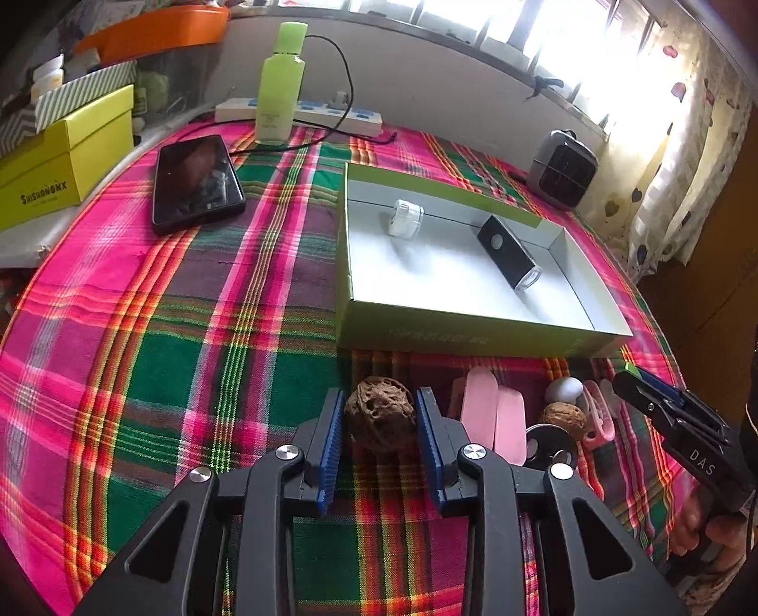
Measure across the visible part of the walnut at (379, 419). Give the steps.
True span ≈ 3.1 cm
Edges: (377, 376), (382, 452)
Span in pixels = sqrt((382 - 377)^2 + (452 - 376)^2) = 76 px
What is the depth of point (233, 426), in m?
0.109
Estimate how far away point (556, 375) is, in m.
0.175
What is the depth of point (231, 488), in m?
0.065
